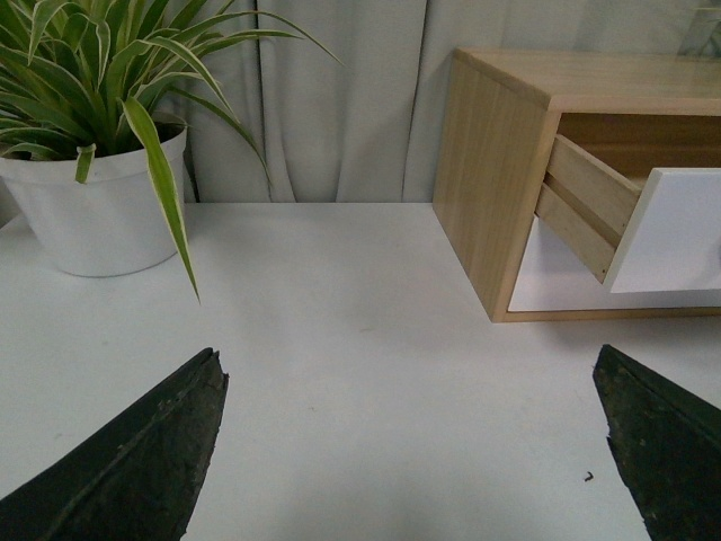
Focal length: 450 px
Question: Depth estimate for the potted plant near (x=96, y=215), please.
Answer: approx. 42.5 centimeters

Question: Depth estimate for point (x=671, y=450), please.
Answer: approx. 7.6 centimeters

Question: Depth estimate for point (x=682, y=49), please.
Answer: approx. 54.9 centimeters

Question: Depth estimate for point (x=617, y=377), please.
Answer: approx. 9.0 centimeters

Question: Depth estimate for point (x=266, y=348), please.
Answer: approx. 39.4 centimeters

